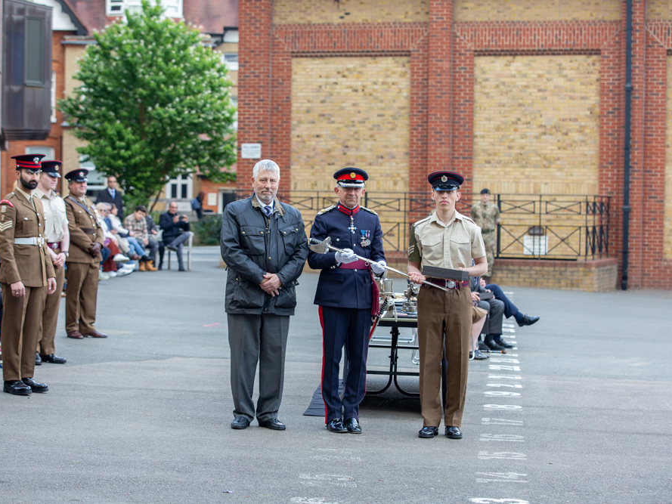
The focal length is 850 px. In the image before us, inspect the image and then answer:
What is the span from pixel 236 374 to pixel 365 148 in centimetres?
1495

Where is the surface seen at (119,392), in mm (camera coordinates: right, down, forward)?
(-2007, 1301, 7852)

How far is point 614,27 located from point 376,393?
15.3 meters

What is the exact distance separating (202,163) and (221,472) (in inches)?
1380

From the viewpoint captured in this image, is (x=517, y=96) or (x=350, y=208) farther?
(x=517, y=96)

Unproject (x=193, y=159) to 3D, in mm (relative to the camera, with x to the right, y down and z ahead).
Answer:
(-6603, -4319, 39421)

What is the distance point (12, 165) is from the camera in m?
39.1

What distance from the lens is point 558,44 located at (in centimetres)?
2036

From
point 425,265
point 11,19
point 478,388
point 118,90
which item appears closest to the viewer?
point 425,265

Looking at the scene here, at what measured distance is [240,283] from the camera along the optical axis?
6.60m

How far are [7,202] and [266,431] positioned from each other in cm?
328

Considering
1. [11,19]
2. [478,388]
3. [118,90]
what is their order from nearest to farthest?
1. [478,388]
2. [11,19]
3. [118,90]

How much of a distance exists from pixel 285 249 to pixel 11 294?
105 inches

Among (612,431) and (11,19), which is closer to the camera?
(612,431)

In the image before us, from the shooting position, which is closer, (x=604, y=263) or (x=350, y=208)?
(x=350, y=208)

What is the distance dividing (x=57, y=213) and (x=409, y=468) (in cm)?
509

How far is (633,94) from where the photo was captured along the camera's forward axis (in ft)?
65.8

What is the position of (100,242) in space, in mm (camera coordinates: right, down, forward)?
(-3077, -128, 11108)

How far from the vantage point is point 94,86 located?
1487 inches

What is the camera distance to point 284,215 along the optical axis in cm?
680

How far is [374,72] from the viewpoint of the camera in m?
21.1

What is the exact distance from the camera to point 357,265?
6.65m

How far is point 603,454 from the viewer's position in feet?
20.1
